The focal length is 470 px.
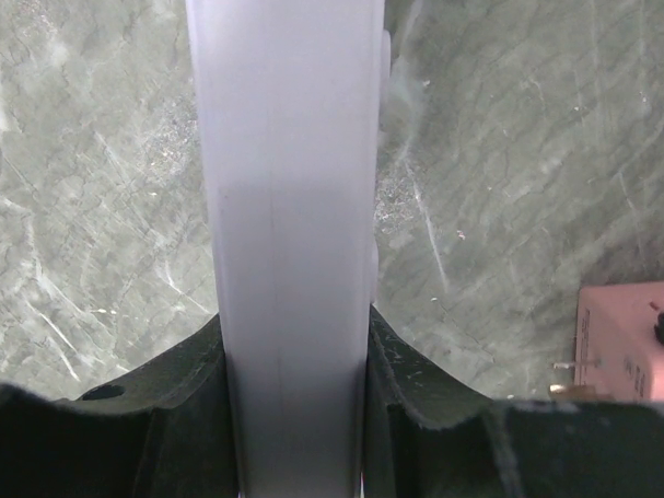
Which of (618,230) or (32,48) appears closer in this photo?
(32,48)

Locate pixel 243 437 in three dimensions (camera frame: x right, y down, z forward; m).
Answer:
(-0.020, 0.043, 0.107)

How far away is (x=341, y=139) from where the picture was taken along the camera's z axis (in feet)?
0.258

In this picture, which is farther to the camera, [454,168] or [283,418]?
[454,168]

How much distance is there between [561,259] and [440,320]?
0.053 meters

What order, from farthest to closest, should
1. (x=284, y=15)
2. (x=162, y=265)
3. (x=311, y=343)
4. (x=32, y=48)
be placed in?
(x=162, y=265), (x=32, y=48), (x=311, y=343), (x=284, y=15)

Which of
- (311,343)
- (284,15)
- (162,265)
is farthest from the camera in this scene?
(162,265)

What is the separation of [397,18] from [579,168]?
8.5 cm

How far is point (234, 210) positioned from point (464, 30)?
0.108m

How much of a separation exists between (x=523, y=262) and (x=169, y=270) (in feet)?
0.454

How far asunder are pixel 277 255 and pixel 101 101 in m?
0.105

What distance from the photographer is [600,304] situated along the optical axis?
0.589 feet

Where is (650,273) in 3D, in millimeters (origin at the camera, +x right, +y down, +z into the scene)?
(130, 10, 193)

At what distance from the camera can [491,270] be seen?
18.8cm

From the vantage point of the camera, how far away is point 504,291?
193mm

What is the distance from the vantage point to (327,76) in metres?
0.074

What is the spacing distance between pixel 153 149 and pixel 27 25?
5.0 centimetres

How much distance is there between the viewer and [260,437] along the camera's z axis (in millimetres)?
106

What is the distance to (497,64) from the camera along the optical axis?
0.154 metres

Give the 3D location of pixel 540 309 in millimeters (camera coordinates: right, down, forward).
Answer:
(87, 25, 197)

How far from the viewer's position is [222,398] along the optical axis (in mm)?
98

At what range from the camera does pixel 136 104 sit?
0.154 meters
